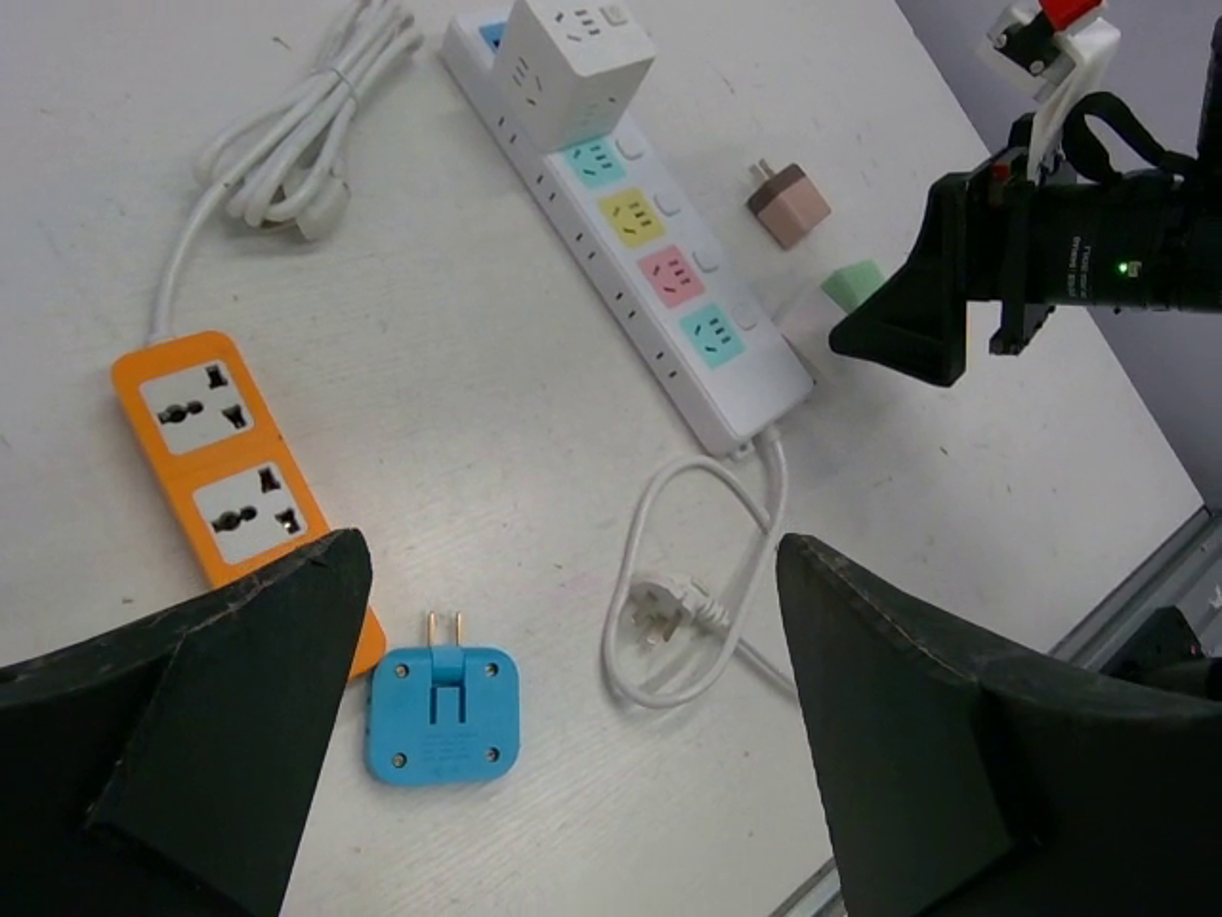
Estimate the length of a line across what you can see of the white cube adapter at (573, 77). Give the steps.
Actual span ≈ 8.2 cm
Opposite edges: (497, 77), (644, 77)
Apparent span = 644 - 497 = 147 px
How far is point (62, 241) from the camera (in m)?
0.332
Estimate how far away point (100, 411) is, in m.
0.317
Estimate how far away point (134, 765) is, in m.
0.077
